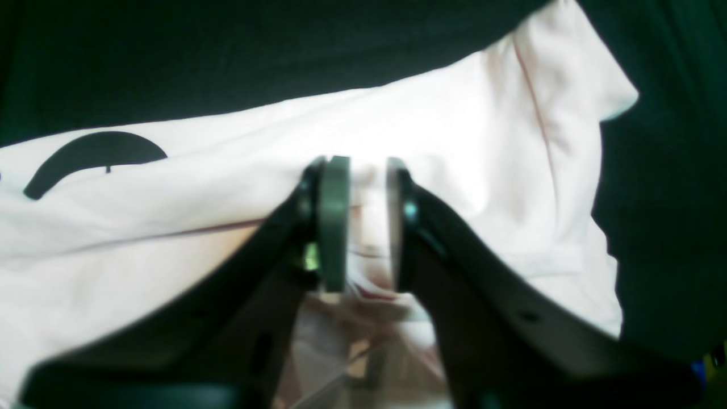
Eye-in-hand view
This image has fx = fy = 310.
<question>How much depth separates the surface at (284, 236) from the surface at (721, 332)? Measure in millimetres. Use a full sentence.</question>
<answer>The distance from the camera to the surface at (721, 332) exceeds that to the surface at (284, 236) by 101 millimetres.</answer>
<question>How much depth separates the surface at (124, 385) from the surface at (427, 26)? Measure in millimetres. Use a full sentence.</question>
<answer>The distance from the camera to the surface at (427, 26) exceeds that to the surface at (124, 385) by 117 millimetres.</answer>
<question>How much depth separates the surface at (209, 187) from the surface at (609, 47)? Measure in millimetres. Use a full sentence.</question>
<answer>The distance from the camera to the surface at (609, 47) exceeds that to the surface at (209, 187) by 36 millimetres.</answer>
